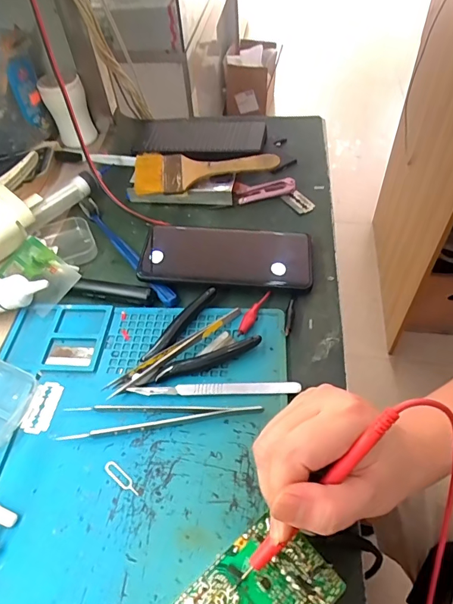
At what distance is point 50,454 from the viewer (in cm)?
30.4

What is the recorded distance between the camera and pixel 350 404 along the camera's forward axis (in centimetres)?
22.6

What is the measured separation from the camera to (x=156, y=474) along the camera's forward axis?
11.42 inches

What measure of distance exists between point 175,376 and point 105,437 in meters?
0.070

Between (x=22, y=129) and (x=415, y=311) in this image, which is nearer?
(x=22, y=129)

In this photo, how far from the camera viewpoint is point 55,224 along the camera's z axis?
455 millimetres

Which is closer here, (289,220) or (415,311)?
(289,220)

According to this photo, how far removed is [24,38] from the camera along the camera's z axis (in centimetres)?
49.4

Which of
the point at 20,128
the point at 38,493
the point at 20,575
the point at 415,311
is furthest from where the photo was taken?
the point at 415,311

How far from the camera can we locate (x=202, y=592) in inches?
8.92

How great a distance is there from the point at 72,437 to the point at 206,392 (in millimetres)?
105

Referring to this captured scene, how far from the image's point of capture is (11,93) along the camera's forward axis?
495 millimetres

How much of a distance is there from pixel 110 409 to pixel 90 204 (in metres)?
0.251

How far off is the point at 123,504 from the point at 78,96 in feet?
1.648

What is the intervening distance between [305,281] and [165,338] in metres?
0.138

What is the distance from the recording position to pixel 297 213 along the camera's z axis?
453 millimetres

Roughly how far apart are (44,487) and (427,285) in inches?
40.49

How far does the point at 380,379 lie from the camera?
1.166 m

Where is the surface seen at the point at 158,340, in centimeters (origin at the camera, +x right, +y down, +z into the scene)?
(-5.9, 3.3, 35.8)

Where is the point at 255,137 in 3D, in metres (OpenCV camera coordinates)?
(0.038, -0.217, 0.543)

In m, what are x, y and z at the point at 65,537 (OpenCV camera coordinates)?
(-0.105, 0.155, 0.269)

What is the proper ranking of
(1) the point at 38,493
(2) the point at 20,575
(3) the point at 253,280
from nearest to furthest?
1. (2) the point at 20,575
2. (1) the point at 38,493
3. (3) the point at 253,280

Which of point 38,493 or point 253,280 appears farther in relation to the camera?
point 253,280
